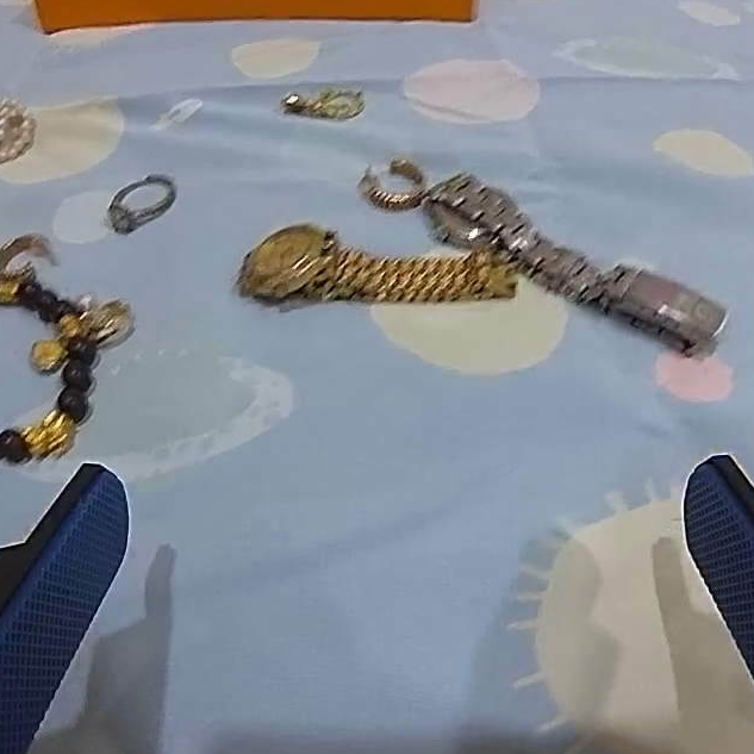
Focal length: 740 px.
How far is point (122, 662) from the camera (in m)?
0.121
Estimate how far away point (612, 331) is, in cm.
17.7
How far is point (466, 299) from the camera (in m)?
0.186
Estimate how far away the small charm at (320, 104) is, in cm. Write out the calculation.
True size: about 2.8 cm
Edges: (282, 104), (365, 104)
Apparent size = 365 - 282 = 83 px
Distance = focal length * true size / apparent size = 740 * 2.8 / 83 = 25.0 cm
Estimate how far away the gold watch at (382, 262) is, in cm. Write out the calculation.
True size: about 6.8 cm
Edges: (242, 265), (501, 261)
Apparent size = sqrt((501 - 242)^2 + (265 - 261)^2) = 259 px
Distance = focal length * true size / apparent size = 740 * 6.8 / 259 = 19.4 cm
